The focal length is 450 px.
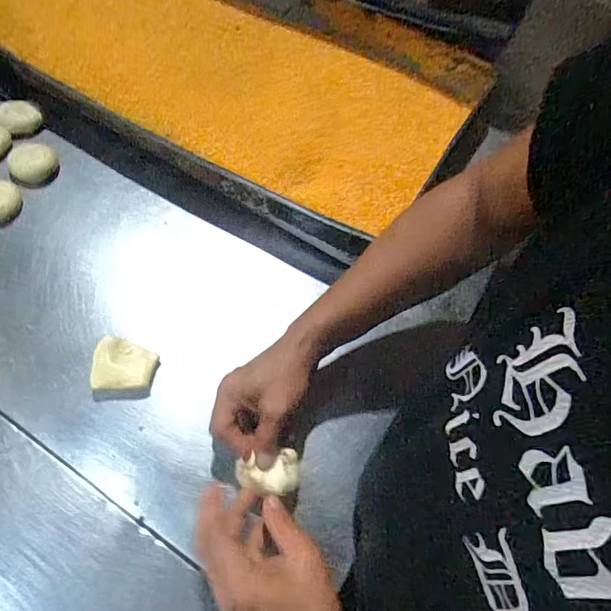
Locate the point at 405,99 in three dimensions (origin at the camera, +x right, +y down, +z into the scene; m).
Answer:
(0.136, -0.296, 0.684)

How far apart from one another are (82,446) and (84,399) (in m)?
0.05

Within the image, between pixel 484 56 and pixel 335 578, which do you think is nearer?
pixel 335 578

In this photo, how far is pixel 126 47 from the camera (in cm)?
62.8

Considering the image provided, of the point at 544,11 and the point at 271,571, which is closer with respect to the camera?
the point at 271,571

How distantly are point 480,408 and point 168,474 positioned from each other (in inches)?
11.73

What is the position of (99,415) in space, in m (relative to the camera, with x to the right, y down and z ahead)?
(-0.209, 0.111, 0.427)

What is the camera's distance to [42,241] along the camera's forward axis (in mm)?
503

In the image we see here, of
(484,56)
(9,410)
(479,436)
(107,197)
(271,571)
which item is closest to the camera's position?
(479,436)

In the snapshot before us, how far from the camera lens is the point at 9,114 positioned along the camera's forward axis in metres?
0.55

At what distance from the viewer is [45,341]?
1.475 feet

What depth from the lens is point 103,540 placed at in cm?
38.2

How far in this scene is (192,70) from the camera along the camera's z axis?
63.0cm

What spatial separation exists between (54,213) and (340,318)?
1.268 ft

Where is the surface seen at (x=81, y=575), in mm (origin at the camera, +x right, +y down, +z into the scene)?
(-196, 235, 366)

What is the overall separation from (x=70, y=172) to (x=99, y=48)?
0.717 ft

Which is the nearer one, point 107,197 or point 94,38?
point 107,197

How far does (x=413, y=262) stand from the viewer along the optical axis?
1.274 feet

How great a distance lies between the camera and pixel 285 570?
316 mm

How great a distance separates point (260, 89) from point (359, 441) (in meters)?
0.49

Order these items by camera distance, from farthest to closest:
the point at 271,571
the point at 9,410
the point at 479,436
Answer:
the point at 9,410 → the point at 271,571 → the point at 479,436

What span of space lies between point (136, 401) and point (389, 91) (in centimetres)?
55.6

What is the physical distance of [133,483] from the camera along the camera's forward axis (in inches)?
16.15
